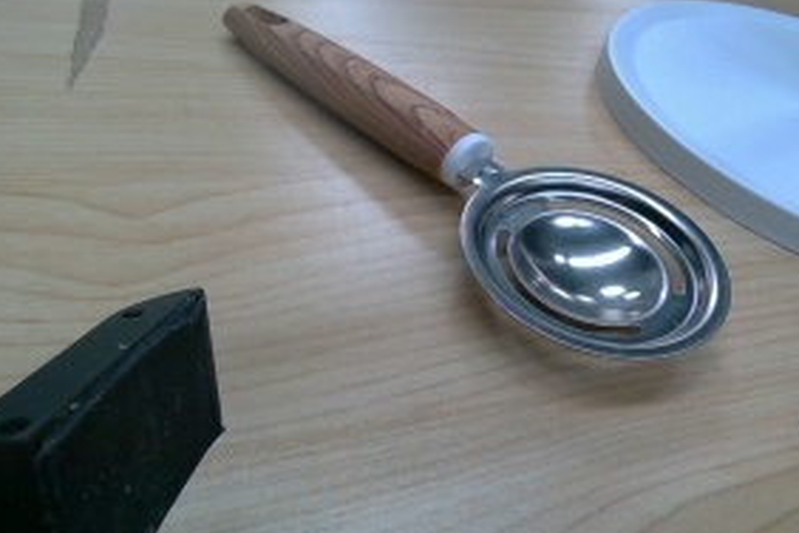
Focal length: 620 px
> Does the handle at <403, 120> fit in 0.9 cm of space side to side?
no
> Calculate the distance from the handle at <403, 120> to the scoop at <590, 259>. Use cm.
It's about 7 cm.
